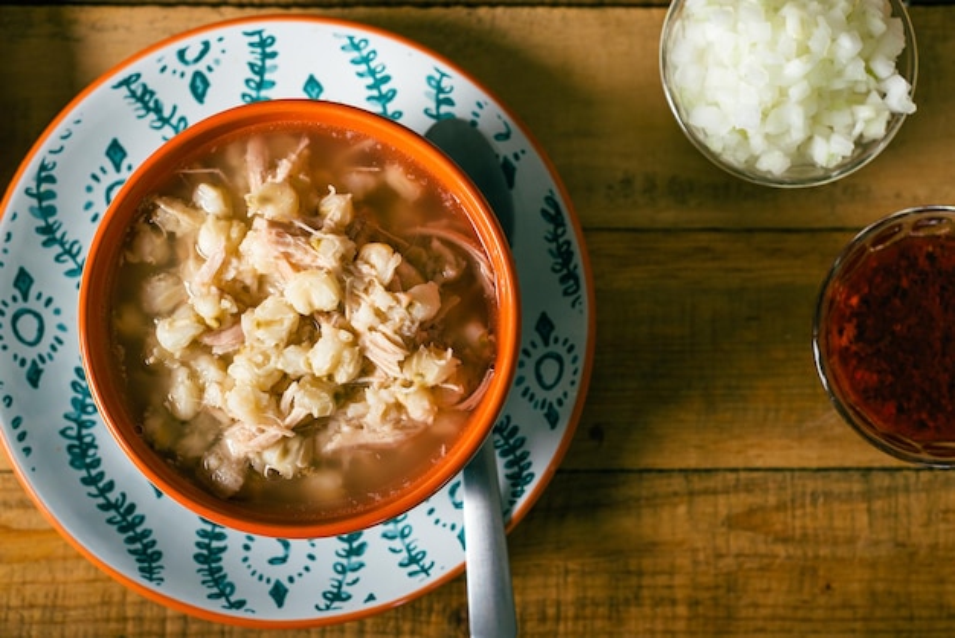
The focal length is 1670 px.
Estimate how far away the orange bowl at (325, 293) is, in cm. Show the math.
Opposite edges: (78, 317), (519, 317)
True size ≈ 17.2 cm
Size in the image = 519 - 78 = 441 px
Distance = focal length · true size / size in the image = 1670 · 17.2 / 441 = 65.1 cm
